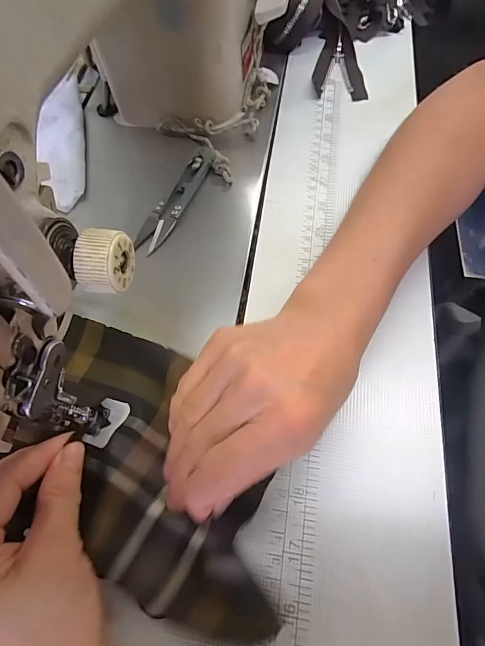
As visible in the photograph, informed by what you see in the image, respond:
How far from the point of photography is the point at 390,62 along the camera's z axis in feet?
1.204

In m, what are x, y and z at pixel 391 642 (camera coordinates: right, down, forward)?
(0.067, 0.144, 0.171)

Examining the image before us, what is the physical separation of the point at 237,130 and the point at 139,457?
0.264 m

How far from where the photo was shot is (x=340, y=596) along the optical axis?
7.04 inches

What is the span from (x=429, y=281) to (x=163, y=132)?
245mm

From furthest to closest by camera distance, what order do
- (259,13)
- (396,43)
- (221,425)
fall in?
(396,43)
(259,13)
(221,425)

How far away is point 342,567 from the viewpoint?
0.183 metres

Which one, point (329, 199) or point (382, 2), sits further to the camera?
point (382, 2)

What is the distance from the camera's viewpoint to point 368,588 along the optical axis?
0.180 m

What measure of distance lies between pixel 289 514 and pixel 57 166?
12.11 inches

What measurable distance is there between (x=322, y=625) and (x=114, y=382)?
0.163 meters

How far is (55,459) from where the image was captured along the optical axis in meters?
0.187

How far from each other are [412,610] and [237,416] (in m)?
0.124

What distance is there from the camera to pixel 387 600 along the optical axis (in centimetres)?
17.7

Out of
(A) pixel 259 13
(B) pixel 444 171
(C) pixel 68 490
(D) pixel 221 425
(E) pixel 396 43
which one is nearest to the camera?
(D) pixel 221 425

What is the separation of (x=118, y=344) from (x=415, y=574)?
19.2cm

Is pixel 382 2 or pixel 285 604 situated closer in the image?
pixel 285 604

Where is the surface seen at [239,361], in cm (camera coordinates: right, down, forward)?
(-0.2, 1.7, 16.3)

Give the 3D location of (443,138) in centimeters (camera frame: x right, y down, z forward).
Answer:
(11.9, -11.0, 22.8)

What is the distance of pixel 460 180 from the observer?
0.237 meters

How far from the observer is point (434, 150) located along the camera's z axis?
22.7 centimetres

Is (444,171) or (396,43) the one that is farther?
(396,43)

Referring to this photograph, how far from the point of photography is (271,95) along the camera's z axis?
340 millimetres
